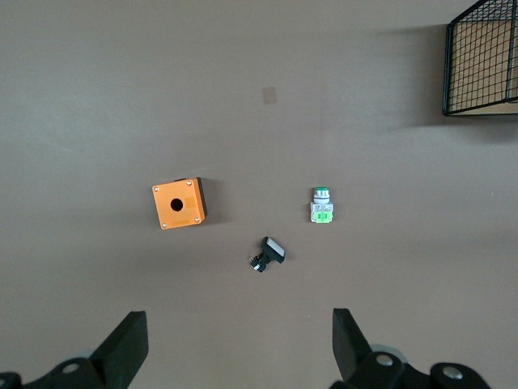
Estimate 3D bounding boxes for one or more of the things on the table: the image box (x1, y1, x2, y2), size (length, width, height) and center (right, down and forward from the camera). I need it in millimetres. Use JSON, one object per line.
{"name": "green and white push button", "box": [311, 187, 333, 224], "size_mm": [62, 37, 24], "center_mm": [116, 17, 579]}

